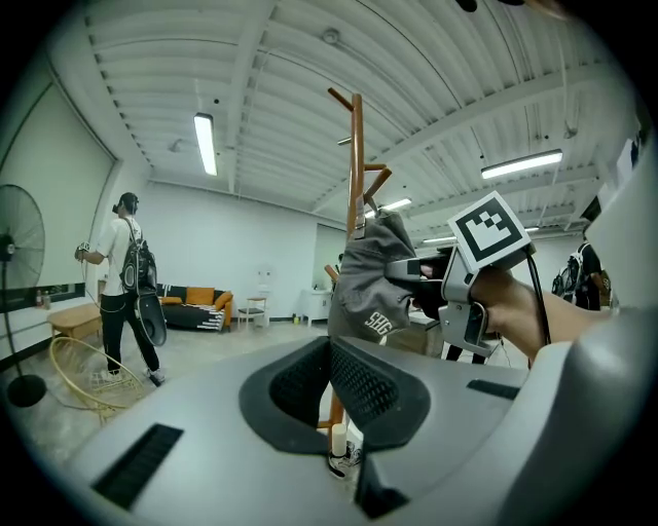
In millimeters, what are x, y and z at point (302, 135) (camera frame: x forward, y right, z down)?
(2197, -473, -2180)

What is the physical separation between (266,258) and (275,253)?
0.297 m

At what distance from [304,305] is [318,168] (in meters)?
3.970

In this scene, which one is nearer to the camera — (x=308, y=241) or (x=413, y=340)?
(x=413, y=340)

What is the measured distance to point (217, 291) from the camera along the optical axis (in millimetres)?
3641

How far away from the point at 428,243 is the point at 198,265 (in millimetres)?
8378

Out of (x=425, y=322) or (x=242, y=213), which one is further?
(x=242, y=213)

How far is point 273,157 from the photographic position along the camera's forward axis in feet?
9.042

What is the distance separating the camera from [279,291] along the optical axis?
4.650 metres

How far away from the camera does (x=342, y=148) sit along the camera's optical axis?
249.2cm

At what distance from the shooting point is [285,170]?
3203 mm

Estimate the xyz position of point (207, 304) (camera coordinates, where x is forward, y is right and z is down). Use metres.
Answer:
(3.392, -3.253, 1.124)

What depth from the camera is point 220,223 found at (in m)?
3.779

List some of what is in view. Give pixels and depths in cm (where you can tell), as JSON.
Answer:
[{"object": "stand", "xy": [356, 154], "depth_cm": 43.8}, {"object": "garment", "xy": [370, 288]}]

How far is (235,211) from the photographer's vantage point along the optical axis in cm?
398.9

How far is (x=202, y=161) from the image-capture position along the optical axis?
100.64 inches

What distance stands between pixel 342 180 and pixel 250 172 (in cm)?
227.4

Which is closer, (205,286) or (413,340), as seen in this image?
(413,340)
